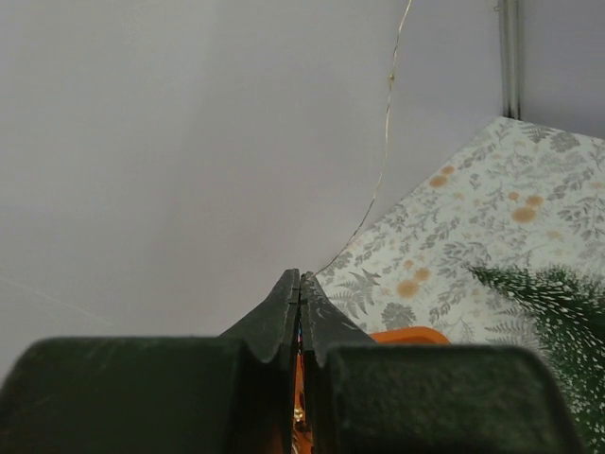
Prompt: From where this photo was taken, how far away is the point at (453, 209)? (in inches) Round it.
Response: 30 inches

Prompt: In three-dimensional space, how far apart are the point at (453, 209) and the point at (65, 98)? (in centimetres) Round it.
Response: 70 centimetres

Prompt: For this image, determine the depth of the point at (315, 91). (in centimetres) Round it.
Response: 61 centimetres

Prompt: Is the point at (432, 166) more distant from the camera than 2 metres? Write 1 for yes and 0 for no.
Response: 0

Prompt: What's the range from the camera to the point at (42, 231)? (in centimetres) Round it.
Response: 49 centimetres

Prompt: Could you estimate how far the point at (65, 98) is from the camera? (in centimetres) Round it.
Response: 44 centimetres

